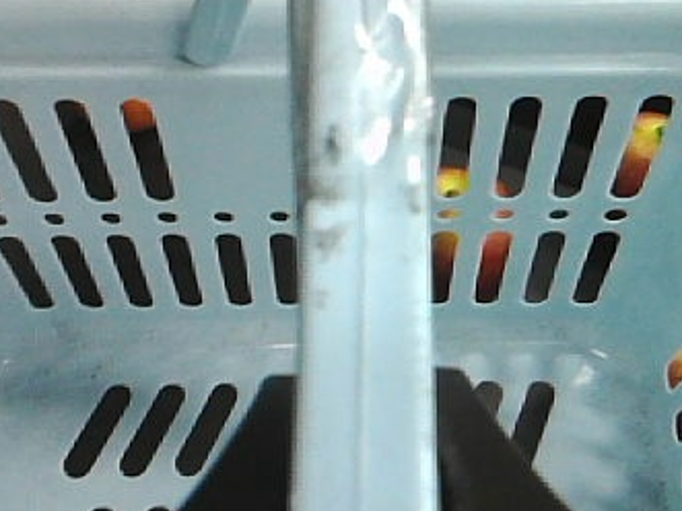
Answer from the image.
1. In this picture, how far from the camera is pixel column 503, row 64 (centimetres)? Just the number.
24.6
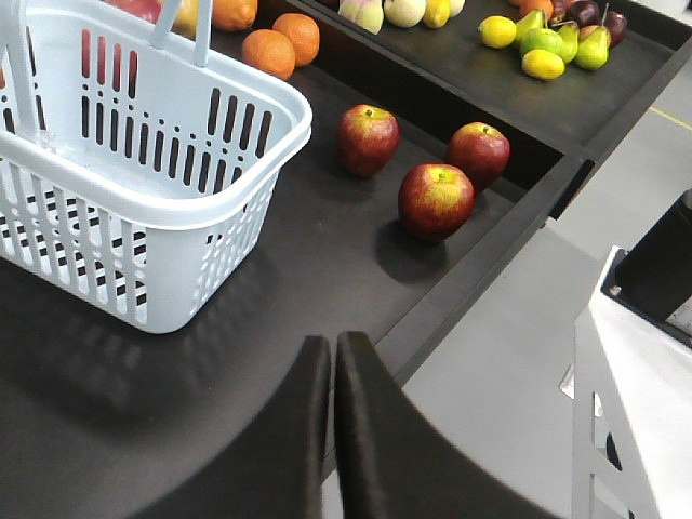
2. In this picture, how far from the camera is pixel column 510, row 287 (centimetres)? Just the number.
174.4
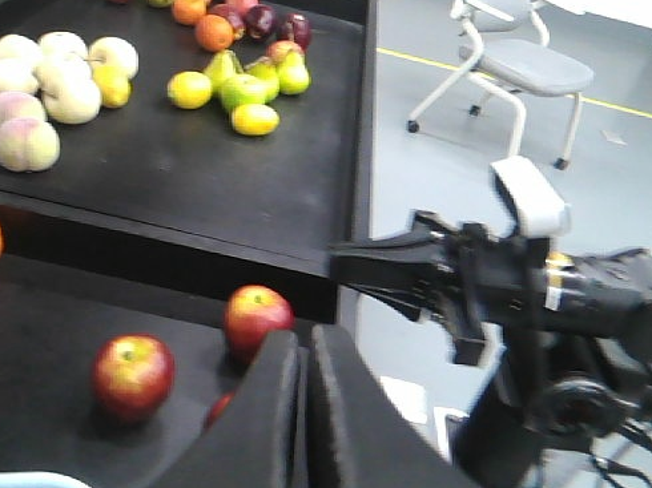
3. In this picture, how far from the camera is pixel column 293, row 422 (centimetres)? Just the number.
9.0
